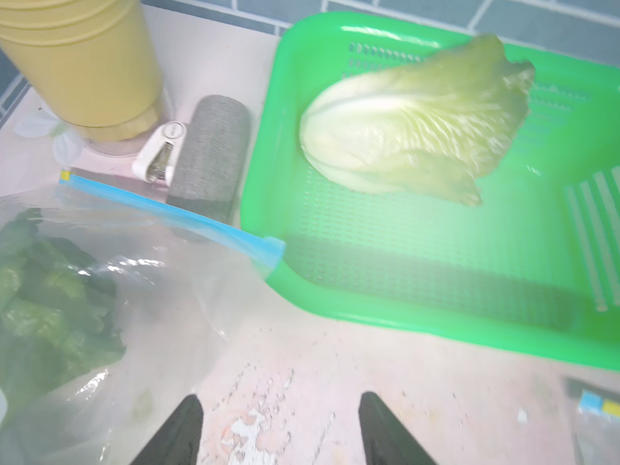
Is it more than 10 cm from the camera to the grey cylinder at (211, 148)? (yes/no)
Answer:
yes
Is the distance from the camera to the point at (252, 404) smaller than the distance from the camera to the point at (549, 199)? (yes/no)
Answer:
yes
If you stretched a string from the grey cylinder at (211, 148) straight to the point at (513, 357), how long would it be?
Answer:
34.8 cm
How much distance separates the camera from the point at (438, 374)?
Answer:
24.6 cm
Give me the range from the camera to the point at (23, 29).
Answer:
14.9 cm
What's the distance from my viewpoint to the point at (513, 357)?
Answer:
26.8 cm
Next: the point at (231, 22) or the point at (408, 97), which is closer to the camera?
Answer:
the point at (408, 97)
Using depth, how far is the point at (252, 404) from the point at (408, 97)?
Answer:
26.1 cm
